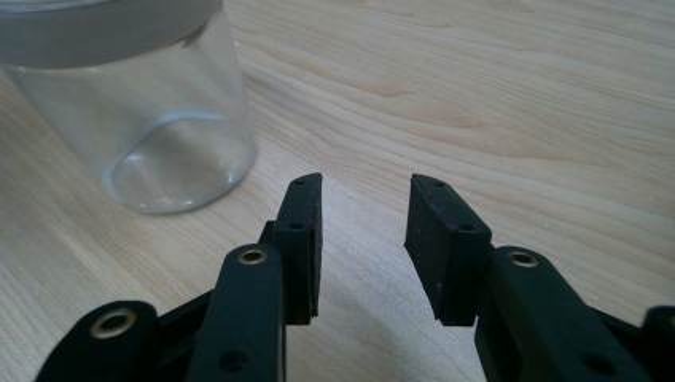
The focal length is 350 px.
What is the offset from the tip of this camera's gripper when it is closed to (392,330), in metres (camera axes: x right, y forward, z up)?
(0.011, 0.013, -0.042)

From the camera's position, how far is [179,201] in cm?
15.7

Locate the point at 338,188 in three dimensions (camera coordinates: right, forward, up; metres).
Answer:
(0.001, 0.167, 0.002)

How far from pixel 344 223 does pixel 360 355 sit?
0.06m

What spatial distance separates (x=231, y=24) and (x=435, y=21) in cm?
16.1

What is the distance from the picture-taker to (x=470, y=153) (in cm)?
18.0

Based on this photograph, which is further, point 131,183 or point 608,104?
point 608,104

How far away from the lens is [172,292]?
0.445 feet

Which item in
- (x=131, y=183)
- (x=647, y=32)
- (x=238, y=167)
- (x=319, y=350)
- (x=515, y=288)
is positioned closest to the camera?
(x=515, y=288)

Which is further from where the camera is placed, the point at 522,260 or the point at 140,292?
the point at 140,292

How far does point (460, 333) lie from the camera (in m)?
0.12

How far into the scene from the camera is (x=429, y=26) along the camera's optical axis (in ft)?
0.88

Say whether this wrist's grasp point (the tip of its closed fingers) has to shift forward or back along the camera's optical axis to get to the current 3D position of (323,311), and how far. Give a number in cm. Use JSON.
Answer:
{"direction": "forward", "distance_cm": 1.8}

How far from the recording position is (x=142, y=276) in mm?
140

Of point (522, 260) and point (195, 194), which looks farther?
point (195, 194)

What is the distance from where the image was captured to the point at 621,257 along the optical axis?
14.3cm

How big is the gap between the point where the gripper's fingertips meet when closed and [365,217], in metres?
0.04

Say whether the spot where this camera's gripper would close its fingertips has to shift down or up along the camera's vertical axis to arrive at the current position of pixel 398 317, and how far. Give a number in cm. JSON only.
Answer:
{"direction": "down", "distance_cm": 3.8}

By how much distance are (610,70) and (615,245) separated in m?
0.14

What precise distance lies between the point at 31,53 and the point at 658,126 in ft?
0.92

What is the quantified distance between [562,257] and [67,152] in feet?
0.81

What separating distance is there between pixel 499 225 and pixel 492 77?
11.8 centimetres

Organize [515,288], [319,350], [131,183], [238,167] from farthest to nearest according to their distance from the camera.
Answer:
[238,167], [131,183], [319,350], [515,288]

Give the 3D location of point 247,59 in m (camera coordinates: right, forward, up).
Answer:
(-0.062, 0.241, 0.093)

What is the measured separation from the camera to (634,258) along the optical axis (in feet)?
0.47

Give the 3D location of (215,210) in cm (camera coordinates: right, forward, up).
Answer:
(-5.6, 16.0, -0.9)

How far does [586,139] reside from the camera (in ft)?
0.61
